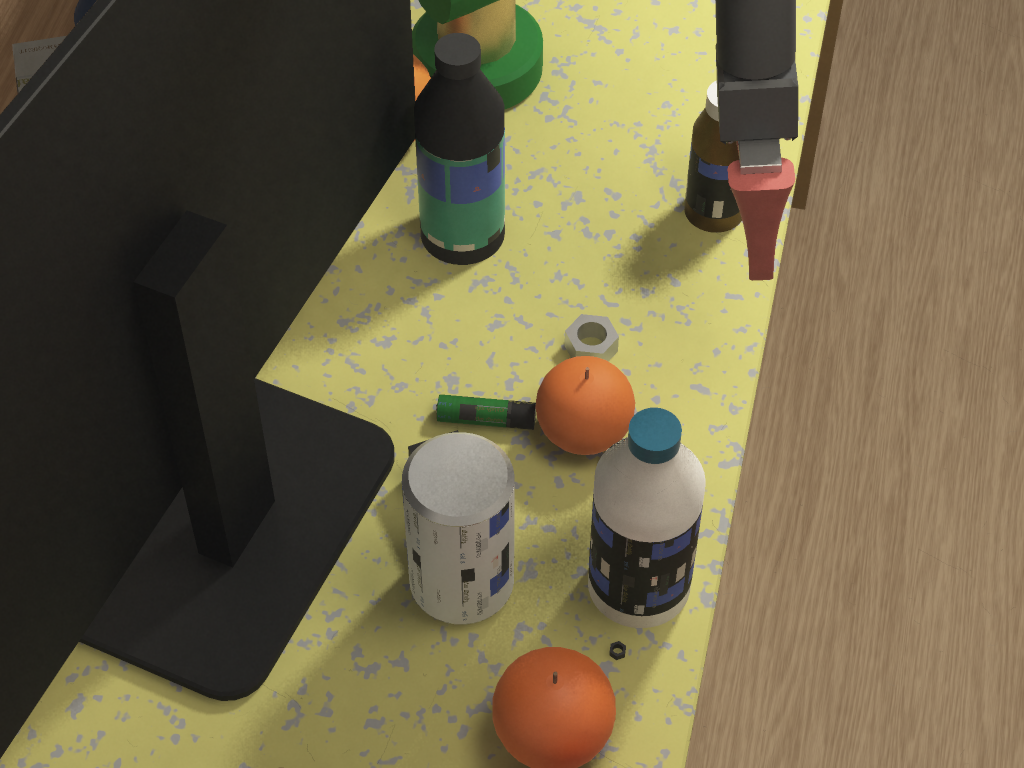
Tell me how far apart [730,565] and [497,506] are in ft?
3.466

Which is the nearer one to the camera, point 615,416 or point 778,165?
point 778,165

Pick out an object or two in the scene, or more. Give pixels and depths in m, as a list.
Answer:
- battery (486, 412): 1.307 m
- nut (594, 330): 1.358 m

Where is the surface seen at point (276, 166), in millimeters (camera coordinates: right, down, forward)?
(-138, -128, 1157)

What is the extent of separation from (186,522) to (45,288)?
34.1 cm

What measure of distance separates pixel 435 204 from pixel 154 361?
0.329 metres

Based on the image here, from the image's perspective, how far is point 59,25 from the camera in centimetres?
203.1

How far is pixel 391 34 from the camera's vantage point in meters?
1.255

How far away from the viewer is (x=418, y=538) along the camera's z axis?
1163 millimetres

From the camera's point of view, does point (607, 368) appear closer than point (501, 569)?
No

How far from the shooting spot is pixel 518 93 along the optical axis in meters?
1.484

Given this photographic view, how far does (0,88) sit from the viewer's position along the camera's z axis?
1.915 m

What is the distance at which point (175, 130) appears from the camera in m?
1.020

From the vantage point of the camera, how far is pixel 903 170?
250.7 cm

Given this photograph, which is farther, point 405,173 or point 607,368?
point 405,173

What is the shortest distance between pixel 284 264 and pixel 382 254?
0.196 metres

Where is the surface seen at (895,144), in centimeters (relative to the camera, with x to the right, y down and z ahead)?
(49.2, -30.8, 253.3)

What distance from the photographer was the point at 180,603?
1.227 metres
